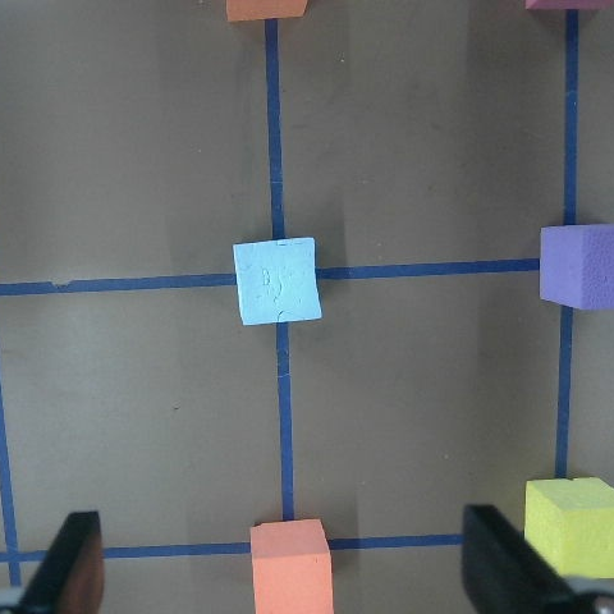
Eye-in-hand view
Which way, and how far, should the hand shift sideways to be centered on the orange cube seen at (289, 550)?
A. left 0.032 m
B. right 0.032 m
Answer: B
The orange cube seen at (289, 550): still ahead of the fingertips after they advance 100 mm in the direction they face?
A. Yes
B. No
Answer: A
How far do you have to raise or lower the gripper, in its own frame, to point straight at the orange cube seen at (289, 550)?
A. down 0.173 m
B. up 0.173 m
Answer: A
